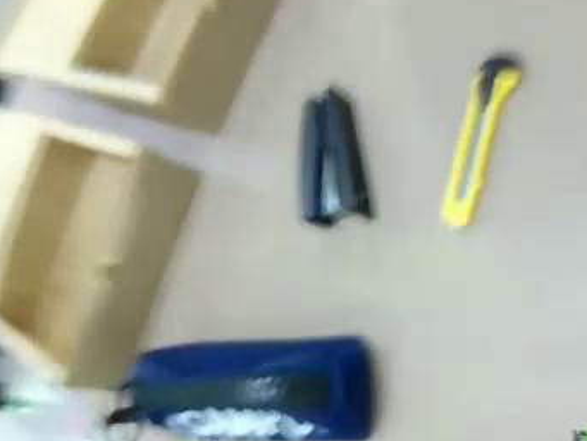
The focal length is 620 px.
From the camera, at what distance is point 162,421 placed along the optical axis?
50.0cm

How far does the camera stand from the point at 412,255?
48.2 centimetres

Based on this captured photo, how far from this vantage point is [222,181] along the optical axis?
2.019 feet

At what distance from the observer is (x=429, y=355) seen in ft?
1.48

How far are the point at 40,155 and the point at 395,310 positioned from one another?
0.45 m

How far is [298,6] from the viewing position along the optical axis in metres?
0.63

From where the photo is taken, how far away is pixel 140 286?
1.977 ft

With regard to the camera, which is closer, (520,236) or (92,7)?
(520,236)

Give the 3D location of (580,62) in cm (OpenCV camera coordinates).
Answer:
(22.0, -12.9, 44.8)

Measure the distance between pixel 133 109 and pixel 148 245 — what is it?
169 millimetres

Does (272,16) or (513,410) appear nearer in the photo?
(513,410)

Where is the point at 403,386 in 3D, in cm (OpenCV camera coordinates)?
(8.2, 12.4, 45.6)

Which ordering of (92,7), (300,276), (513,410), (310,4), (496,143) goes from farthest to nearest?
(92,7) → (310,4) → (300,276) → (496,143) → (513,410)

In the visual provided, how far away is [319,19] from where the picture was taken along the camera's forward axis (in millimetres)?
608

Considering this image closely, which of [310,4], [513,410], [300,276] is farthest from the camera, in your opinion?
[310,4]

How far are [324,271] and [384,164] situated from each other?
10.2cm

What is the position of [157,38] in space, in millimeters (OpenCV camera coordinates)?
(-169, -224, 745)

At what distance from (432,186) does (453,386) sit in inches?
6.18

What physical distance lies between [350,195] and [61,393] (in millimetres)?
641

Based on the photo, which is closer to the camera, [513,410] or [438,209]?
[513,410]

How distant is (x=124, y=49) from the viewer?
737 mm

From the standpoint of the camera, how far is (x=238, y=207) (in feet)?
1.95

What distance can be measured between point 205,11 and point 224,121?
11.6 cm
